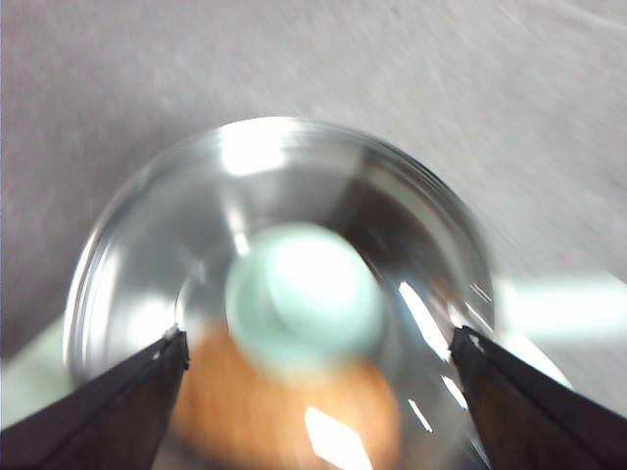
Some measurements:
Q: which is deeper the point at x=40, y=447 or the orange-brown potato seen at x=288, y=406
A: orange-brown potato seen at x=288, y=406
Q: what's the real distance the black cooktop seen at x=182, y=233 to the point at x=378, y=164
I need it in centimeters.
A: Not in frame.
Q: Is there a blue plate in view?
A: No.
